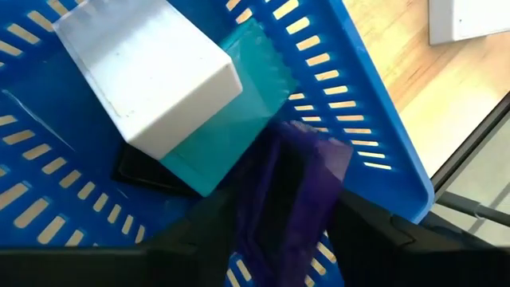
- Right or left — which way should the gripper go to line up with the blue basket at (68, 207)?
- left
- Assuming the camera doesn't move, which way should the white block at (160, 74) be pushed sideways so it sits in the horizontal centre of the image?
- right
